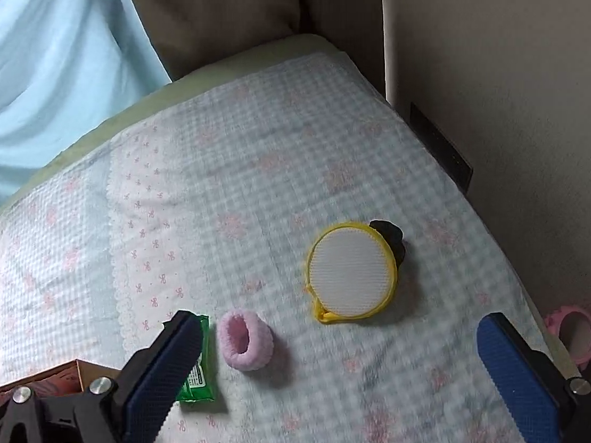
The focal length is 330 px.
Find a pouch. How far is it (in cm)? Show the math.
Location: (351, 268)
Edge pixels: (350, 221), (361, 319)
Span in pixels = sqrt((361 - 350)^2 + (319 - 221)^2) = 99 px
Real span: about 11.2 cm
Depth = focal length * real span / span in pixels = 330 * 11.2 / 99 = 37.3 cm
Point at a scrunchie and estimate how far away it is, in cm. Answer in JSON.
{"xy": [247, 339], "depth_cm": 34.5}
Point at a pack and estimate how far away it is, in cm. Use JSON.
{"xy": [198, 378], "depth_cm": 33.5}
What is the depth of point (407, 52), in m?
0.686
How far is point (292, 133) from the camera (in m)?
0.526
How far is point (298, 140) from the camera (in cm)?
51.7
